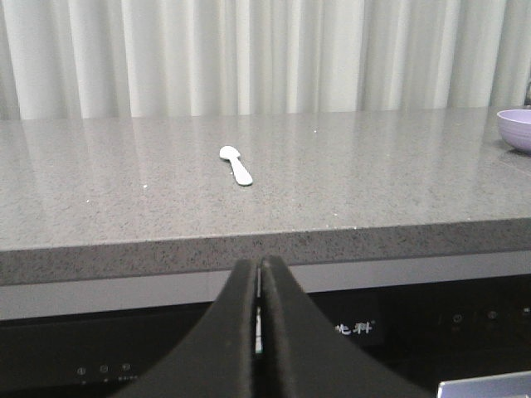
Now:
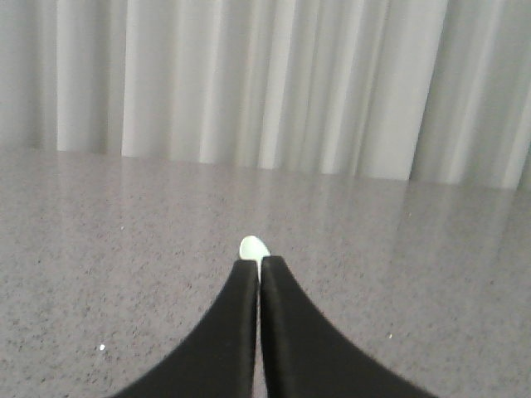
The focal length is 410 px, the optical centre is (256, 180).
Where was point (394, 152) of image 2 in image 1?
[343, 90]
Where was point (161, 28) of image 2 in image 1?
[148, 13]
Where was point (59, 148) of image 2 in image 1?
[83, 116]
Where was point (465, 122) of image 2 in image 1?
[396, 59]
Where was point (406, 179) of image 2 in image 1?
[354, 110]
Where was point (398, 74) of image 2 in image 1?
[338, 27]
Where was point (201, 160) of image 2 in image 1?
[192, 114]
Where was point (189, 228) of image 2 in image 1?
[187, 150]
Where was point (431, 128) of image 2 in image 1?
[372, 67]
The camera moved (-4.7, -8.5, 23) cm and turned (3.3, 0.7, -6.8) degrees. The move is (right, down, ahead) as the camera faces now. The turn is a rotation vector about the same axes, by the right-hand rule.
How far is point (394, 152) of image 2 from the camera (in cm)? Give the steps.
Same point in image 1: (343, 90)
Lens distortion: small
Without the rotation = (343, 90) rotated by (-3.3, -0.7, 6.8) degrees = (345, 125)
Disparity in x = 345 - 394 = -49 px
Pixels from centre = 345 - 256 = 89 px
Depth = (focal length * move right - pixels from centre * move ahead) / disparity = (410 * (-4.7) - 89 * 23) / (-49) = (-1927 - 2047) / (-49) = -3974 / (-49) = 81.1 cm
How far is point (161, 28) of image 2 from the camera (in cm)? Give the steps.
Same point in image 1: (148, 13)
Lens distortion: small
Without the rotation = (148, 13) rotated by (-3.3, -0.7, 6.8) degrees = (164, 28)
Disparity in x = 164 - 161 = 3 px, too small to triangulate
Depth by eye ≈ 73.9 cm
